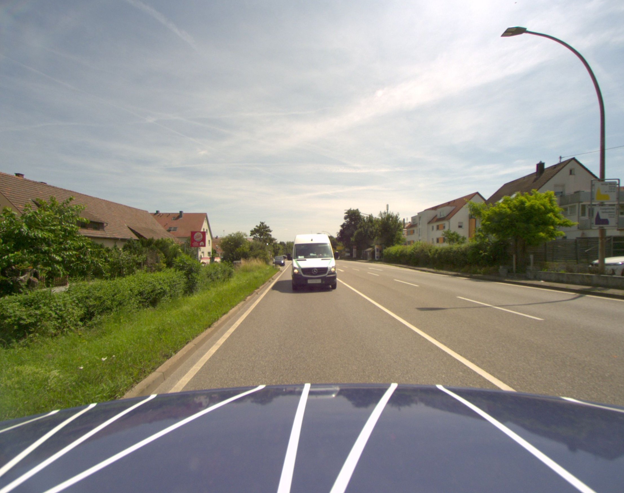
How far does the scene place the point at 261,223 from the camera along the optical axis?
167 ft

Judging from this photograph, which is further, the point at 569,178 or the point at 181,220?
the point at 181,220

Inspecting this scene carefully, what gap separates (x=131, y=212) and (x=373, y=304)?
46.6 metres

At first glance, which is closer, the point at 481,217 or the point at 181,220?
the point at 481,217

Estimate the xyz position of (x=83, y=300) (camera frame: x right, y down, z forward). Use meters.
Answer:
(-5.62, 1.34, 6.19)

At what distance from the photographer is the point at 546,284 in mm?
11210

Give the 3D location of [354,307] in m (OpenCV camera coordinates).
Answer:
(1.34, 1.89, 7.95)

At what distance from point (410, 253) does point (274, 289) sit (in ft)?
65.6

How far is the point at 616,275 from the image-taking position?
1015 cm

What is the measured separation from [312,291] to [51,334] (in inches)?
325

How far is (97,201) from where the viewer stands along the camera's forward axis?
117 ft

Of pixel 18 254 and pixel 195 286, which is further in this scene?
pixel 195 286

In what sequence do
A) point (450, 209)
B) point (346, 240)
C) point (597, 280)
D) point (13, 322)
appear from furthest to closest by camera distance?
point (346, 240) > point (450, 209) > point (597, 280) > point (13, 322)

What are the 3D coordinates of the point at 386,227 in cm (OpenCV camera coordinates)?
(1371, -337, 4736)

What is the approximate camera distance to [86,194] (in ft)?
113

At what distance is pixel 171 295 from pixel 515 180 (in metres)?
46.9

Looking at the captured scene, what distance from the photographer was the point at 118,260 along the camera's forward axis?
33.2 feet

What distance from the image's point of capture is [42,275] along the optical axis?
20.5 ft

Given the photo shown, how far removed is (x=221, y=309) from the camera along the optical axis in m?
7.14

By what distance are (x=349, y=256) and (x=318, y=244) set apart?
62956mm

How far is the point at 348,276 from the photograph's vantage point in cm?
1780

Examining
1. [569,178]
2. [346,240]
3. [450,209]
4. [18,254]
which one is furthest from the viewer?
[346,240]

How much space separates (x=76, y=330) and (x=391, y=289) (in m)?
10.6
